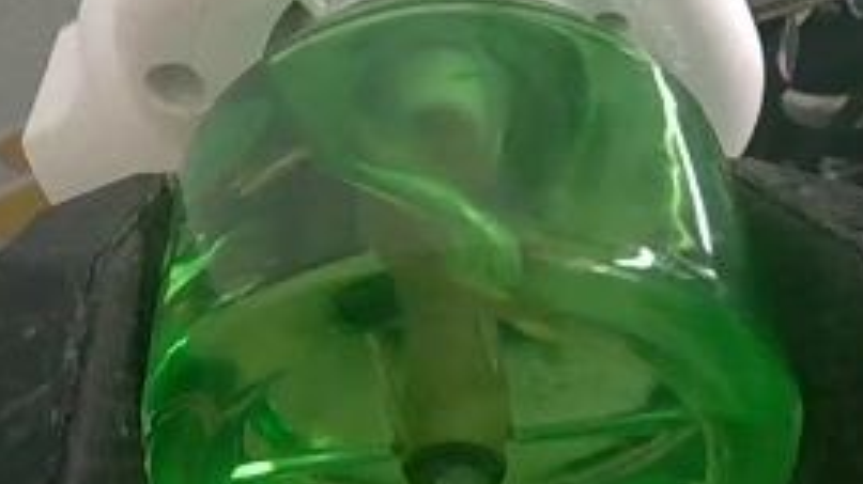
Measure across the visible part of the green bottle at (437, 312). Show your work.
Real span ≈ 3.7 cm
Endpoints: (158, 312), (752, 312)
Span in pixels = 752 − 158 = 594 px
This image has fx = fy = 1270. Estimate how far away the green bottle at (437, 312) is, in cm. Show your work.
Distance = focal length × real span / span in pixels = 1270 × 3.7 / 594 = 7.9 cm
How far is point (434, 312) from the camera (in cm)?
7.6
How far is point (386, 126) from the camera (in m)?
0.084
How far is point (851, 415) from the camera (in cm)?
7.4
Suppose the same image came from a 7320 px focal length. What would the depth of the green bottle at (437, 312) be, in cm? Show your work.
Distance = focal length × real span / span in pixels = 7320 × 3.7 / 594 = 45.6 cm
